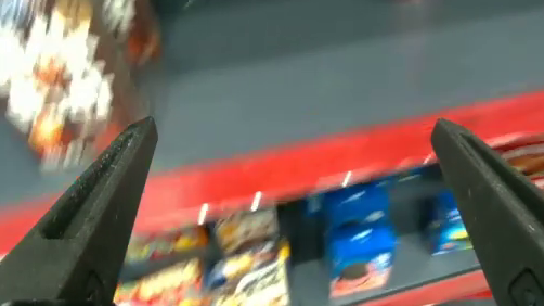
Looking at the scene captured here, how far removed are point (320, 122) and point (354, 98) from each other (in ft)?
0.145

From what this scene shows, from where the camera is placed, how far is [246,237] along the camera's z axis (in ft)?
1.982

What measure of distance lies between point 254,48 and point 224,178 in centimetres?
17.3

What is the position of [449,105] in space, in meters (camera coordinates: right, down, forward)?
(0.150, -0.040, 0.300)

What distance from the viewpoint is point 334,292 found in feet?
1.866

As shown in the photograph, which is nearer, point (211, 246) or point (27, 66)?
point (27, 66)

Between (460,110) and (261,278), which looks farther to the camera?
(261,278)

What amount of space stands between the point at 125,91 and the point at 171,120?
6.1 cm

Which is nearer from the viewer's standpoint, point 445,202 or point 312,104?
point 312,104

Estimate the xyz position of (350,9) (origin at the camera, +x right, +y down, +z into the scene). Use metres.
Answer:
(0.096, -0.175, 0.430)

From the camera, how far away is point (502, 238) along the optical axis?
0.291 ft

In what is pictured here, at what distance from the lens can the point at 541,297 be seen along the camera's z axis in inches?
3.00

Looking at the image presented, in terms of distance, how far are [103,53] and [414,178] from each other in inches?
25.34

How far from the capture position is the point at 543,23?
388mm

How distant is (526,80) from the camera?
31.8cm

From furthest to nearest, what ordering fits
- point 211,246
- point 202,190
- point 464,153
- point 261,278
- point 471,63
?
point 211,246
point 261,278
point 471,63
point 202,190
point 464,153

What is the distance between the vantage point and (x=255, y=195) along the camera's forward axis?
28.2 cm

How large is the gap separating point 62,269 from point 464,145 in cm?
11.0

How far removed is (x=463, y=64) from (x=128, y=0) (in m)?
0.329

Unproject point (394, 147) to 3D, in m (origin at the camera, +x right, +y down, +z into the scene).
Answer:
(0.101, -0.005, 0.293)

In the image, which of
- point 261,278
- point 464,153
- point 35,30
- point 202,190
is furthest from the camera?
point 261,278

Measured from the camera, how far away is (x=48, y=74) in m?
0.224

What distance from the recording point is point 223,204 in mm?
279
